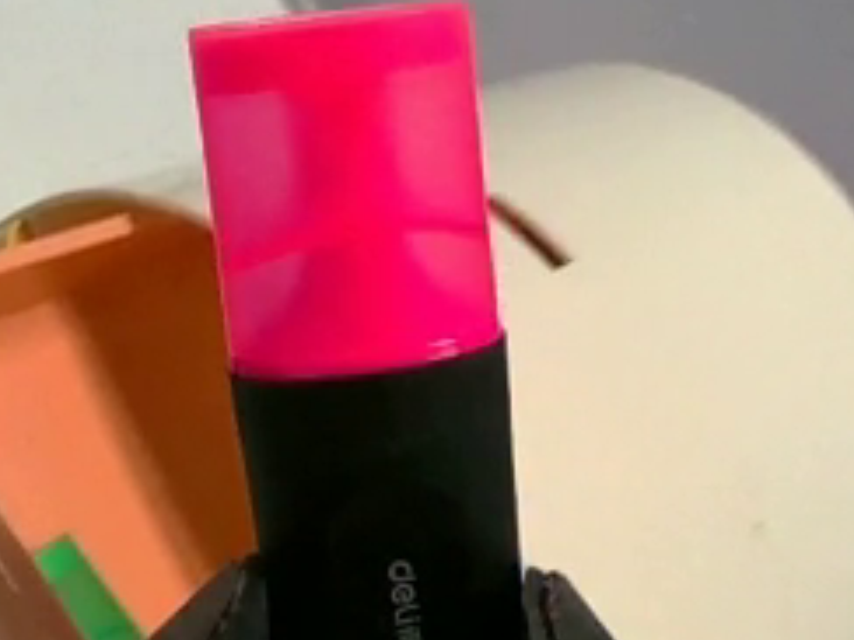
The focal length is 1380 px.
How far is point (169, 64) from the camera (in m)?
0.546
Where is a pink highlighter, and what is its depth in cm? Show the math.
Location: (379, 603)
Edge pixels: (256, 510), (514, 481)
Size in pixels = √((514 - 256)² + (510 - 481)²) = 260 px
Physical size ≈ 2.6 cm
Distance = focal length · physical size / size in pixels = 1380 · 2.6 / 260 = 13.8 cm
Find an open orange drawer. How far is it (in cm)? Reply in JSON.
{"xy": [1, 389], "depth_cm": 26.1}
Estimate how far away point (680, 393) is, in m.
0.269
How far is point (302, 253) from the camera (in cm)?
12.8
